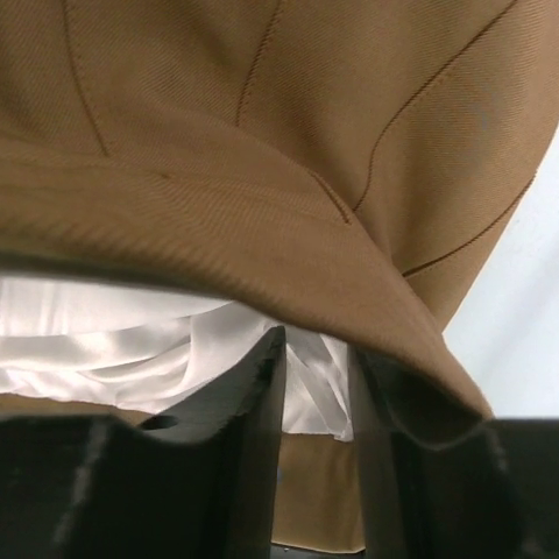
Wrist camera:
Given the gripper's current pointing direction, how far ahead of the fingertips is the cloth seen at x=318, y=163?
~32 mm.
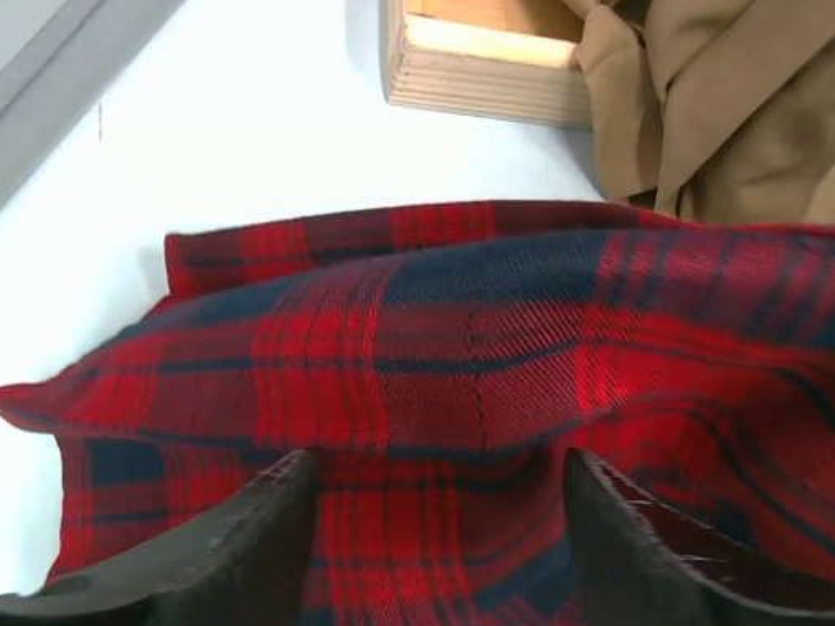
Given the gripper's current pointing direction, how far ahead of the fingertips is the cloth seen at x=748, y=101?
~196 mm.
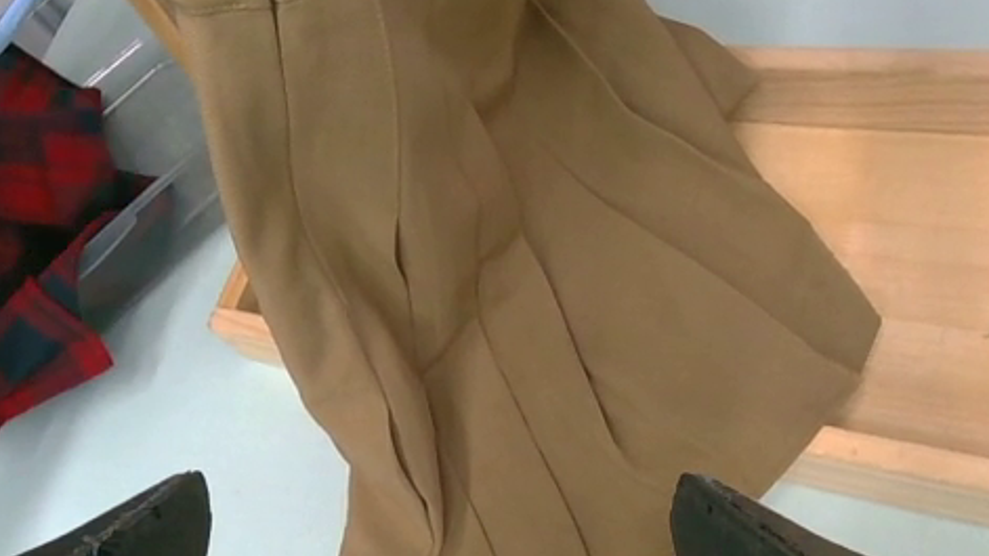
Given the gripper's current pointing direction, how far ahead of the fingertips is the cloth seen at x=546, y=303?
~219 mm.
